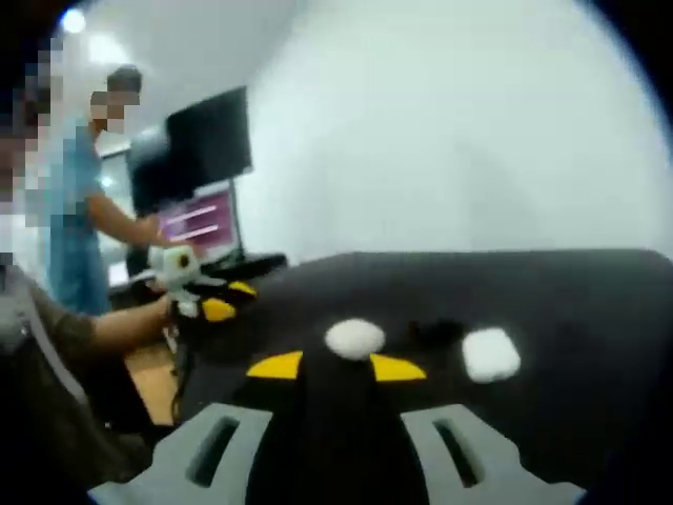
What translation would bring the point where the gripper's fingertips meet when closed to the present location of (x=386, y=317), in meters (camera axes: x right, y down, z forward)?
(0.053, 0.028, 0.147)

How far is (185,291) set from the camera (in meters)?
0.30

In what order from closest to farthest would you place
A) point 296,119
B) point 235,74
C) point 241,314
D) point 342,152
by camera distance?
point 241,314, point 342,152, point 296,119, point 235,74

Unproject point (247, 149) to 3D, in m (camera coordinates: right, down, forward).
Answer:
(-0.316, -0.364, 0.682)

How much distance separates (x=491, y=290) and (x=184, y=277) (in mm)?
484

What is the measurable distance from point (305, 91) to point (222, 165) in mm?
681

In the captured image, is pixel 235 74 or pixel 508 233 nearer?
pixel 508 233

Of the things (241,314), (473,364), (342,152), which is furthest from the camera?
(342,152)

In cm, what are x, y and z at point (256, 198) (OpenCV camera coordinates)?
(-71.4, -48.0, 183.5)

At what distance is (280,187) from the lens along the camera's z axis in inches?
55.87

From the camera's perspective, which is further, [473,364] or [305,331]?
[305,331]

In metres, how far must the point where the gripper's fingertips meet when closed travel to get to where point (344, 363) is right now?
0.08

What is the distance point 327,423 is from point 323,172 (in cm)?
104.1

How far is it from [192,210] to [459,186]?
0.96 meters

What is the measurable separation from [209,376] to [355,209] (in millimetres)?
820

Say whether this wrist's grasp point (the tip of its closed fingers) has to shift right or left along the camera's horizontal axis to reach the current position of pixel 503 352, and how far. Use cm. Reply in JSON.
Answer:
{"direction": "right", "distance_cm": 12.9}

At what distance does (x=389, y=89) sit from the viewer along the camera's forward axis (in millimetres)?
614

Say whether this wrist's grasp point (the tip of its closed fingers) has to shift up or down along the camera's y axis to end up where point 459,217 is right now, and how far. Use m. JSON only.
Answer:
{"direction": "up", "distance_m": 0.157}

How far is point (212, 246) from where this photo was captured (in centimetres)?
76.0

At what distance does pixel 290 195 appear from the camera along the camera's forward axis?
132.1cm

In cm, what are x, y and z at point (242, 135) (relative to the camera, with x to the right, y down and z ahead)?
(-33.8, -42.0, 66.4)

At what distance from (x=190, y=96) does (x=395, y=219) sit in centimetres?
227.8

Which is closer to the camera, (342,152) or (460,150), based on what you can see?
(460,150)

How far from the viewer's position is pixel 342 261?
76.7 cm

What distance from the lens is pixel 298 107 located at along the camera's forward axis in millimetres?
1060

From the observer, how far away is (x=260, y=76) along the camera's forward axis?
1.36 m

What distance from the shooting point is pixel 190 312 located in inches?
10.60
